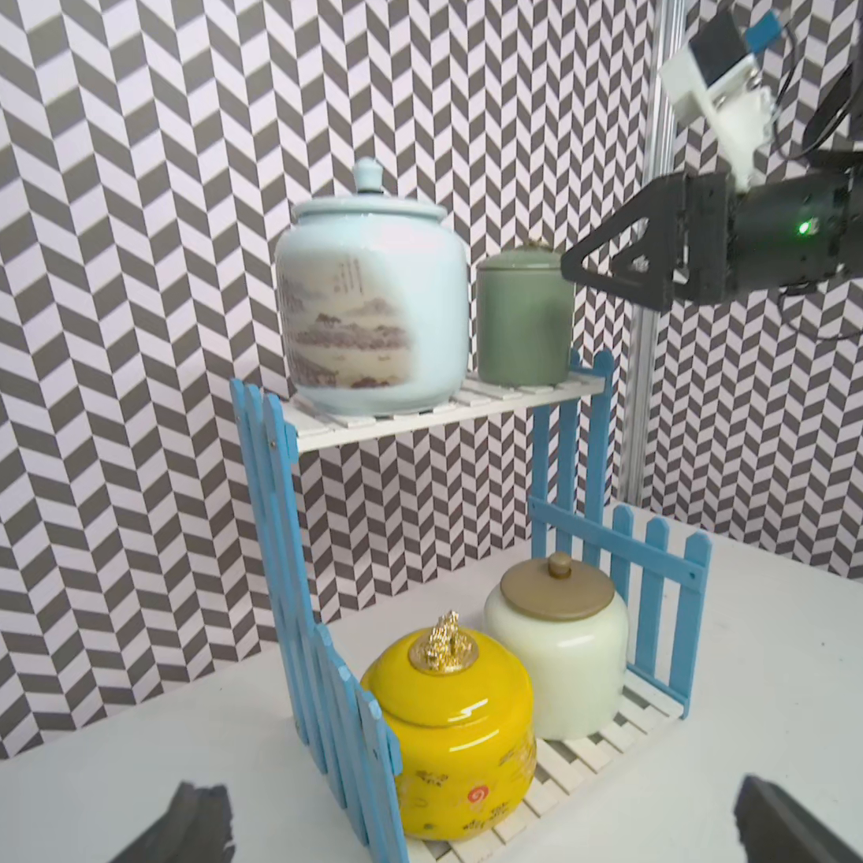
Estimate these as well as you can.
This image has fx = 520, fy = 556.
How far is the yellow canister seen at 453,727 beyond where the jaws currently end, along the gripper axis?
About 18.4 centimetres

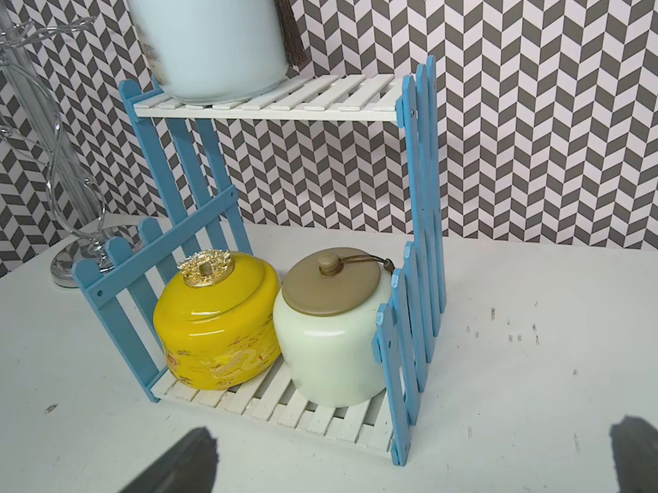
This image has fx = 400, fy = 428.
How far is the glossy yellow canister beyond where the jaws currently end, along the gripper axis?
About 23.6 centimetres

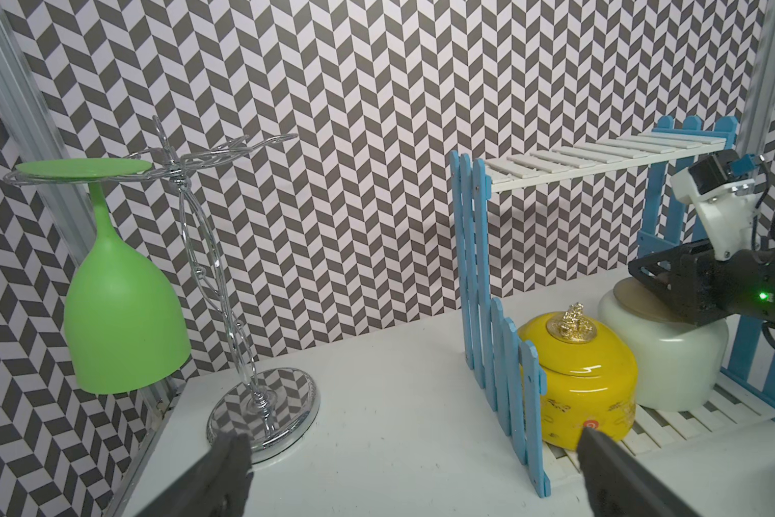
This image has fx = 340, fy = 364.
How far is the cream canister seen at 666,363 beyond where the jaws currently end, along the gripper axis?
About 21.5 centimetres

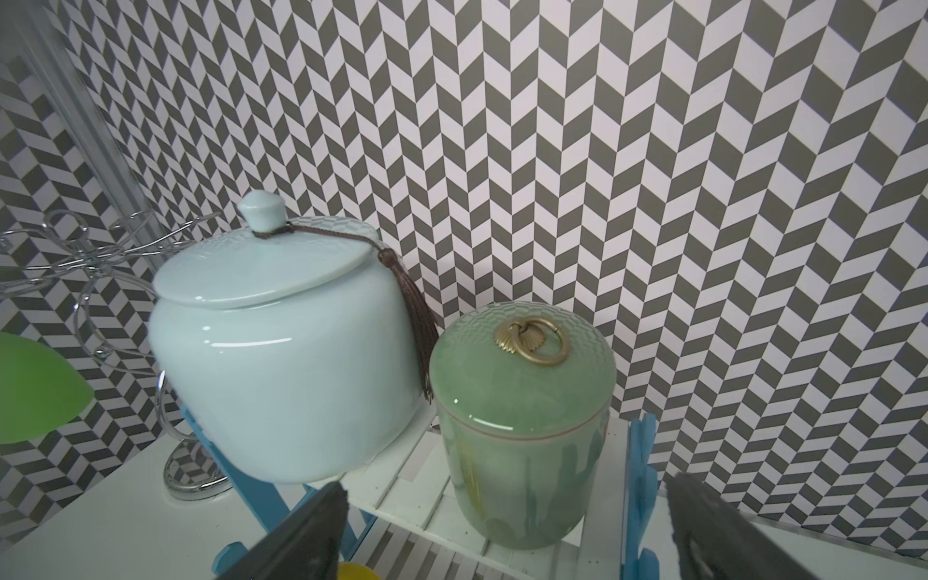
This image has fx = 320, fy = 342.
How far is the green canister seen at 523,431 beyond where the jaws currently end, along the gripper axis?
About 2.1 centimetres

